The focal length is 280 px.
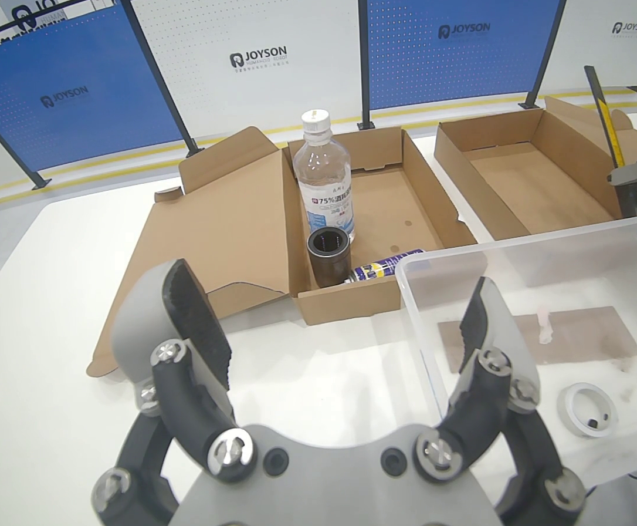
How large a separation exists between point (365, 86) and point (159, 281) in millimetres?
2498

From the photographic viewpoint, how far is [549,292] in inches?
12.72

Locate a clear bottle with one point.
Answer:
[322, 181]

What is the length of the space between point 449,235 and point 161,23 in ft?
7.873

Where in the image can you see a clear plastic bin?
(558, 317)

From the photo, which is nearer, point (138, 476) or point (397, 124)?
point (138, 476)

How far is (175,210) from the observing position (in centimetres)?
50.4

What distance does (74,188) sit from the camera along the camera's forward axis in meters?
2.343

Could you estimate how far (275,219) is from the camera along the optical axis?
0.378 meters

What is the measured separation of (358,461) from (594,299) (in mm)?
410

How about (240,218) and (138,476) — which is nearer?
(138,476)

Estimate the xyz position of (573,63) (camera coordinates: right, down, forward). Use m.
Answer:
(2.083, -1.643, 2.016)

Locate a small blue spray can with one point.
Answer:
(382, 268)

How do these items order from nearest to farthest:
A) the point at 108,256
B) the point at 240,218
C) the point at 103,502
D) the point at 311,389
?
the point at 103,502, the point at 311,389, the point at 240,218, the point at 108,256

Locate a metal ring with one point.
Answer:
(586, 410)

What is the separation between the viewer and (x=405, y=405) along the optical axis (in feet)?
0.898

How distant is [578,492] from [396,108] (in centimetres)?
268.0

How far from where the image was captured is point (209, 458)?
6.0 cm

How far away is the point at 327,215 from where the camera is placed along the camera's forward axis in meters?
0.352

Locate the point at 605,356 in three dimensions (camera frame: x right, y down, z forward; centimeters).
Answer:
(30.8, 10.1, 26.7)

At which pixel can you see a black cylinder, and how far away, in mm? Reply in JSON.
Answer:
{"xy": [329, 255], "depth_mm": 316}

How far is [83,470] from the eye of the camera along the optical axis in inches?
10.86
